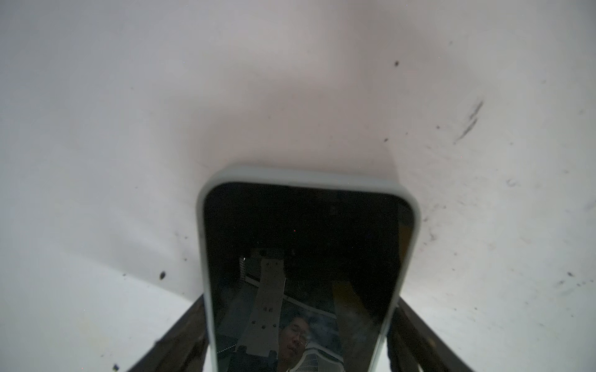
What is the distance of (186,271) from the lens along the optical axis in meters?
0.089

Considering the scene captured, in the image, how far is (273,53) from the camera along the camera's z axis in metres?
0.061

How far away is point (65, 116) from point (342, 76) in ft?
0.283

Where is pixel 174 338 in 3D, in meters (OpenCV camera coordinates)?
(-0.039, 0.047, 0.067)

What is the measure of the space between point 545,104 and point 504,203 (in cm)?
3.3

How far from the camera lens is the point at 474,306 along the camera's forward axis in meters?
0.098

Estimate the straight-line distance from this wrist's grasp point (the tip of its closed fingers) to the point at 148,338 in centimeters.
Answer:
7.4

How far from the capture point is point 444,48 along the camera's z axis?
0.062 meters

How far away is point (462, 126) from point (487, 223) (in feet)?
0.132

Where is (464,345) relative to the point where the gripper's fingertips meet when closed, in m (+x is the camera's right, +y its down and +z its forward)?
(0.087, 0.028, 0.013)

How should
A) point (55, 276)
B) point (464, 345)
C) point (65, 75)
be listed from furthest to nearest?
point (464, 345)
point (55, 276)
point (65, 75)

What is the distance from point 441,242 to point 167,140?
10.9 centimetres

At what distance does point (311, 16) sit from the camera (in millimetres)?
58

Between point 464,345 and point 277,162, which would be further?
point 464,345

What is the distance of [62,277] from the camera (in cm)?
8.7

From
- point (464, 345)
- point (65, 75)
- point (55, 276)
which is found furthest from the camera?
point (464, 345)

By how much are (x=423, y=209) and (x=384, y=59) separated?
53 millimetres

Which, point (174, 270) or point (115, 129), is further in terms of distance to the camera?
point (174, 270)

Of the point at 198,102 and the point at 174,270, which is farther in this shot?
the point at 174,270

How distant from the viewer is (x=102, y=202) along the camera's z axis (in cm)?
7.6

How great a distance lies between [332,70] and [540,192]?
0.292ft

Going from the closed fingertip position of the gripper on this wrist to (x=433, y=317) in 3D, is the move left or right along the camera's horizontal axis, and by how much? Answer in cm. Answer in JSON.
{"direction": "right", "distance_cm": 6.6}

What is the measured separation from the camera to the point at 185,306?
95 millimetres

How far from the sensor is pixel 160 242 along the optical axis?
83mm

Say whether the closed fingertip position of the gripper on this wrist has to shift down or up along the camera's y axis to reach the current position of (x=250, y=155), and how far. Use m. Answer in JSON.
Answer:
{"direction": "up", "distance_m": 0.059}

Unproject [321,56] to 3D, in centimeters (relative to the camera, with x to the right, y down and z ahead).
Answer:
(0.7, -3.4, 6.2)

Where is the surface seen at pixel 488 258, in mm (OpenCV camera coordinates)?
(81, 30, 89)
